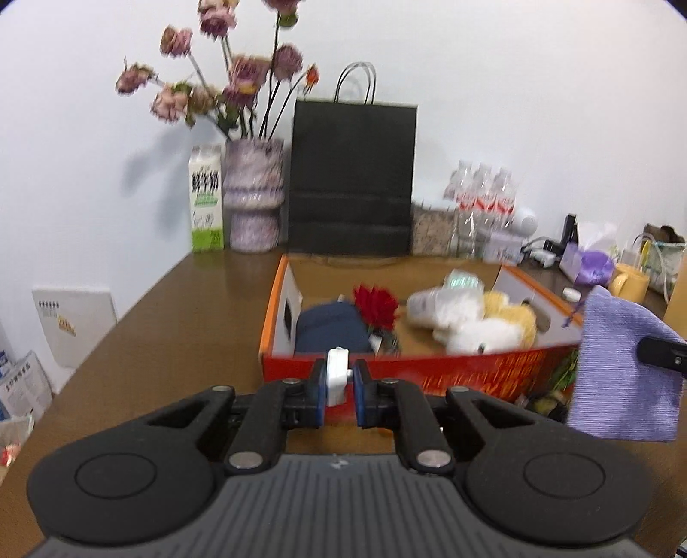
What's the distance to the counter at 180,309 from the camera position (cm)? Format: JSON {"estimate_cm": 41.1}
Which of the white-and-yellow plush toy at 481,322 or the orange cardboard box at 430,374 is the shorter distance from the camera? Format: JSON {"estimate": "orange cardboard box"}
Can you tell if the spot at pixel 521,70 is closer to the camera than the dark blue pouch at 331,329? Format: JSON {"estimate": false}
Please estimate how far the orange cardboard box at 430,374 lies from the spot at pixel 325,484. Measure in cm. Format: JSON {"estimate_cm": 18.9}
